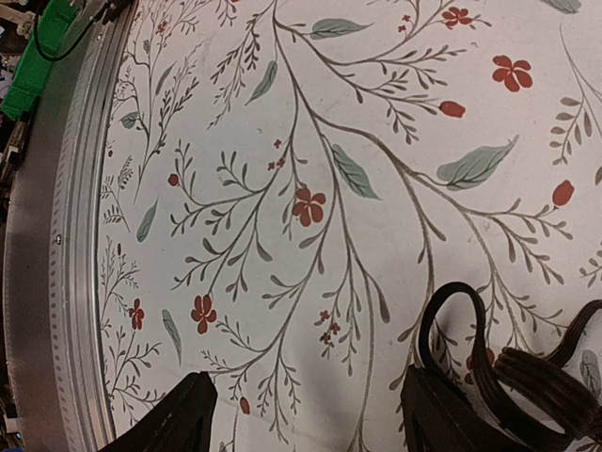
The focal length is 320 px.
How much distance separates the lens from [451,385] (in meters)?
0.089

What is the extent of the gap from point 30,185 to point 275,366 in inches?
20.19

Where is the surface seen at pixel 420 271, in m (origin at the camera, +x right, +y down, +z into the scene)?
(0.039, 0.016, 0.101)

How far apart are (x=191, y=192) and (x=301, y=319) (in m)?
0.090

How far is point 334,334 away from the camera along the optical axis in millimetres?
112

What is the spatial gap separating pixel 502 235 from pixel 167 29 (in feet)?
0.913

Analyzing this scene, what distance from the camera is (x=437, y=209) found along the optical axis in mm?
101

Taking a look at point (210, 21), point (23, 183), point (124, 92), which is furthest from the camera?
point (23, 183)

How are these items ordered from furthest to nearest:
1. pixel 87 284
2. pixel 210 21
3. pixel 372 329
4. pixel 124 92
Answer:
pixel 124 92, pixel 87 284, pixel 210 21, pixel 372 329

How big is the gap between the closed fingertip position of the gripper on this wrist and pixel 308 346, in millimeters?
24

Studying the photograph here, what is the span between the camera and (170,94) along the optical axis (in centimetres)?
19.4

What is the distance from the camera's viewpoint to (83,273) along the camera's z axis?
0.222 meters

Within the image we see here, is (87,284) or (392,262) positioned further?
(87,284)

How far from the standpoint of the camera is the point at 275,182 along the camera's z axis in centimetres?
13.7

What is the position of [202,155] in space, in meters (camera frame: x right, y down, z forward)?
(-0.053, -0.036, 0.164)

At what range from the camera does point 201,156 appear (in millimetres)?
164

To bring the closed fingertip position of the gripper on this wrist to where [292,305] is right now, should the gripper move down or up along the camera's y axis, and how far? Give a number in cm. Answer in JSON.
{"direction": "up", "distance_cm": 2.0}

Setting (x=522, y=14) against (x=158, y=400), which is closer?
(x=522, y=14)

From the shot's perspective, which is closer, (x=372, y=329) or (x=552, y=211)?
(x=552, y=211)

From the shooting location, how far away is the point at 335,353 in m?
0.111

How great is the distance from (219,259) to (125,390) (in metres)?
0.129

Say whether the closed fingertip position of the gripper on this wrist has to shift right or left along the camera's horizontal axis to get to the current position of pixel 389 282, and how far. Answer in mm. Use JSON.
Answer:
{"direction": "right", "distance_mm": 29}

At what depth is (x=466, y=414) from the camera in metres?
0.062

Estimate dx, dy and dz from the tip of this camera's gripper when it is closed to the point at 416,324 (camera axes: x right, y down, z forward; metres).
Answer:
(0.036, -0.019, 0.005)

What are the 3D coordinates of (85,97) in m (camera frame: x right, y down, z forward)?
(-0.251, -0.146, 0.292)

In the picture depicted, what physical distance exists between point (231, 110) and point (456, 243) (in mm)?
125

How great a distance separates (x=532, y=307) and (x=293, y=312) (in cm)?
8.7
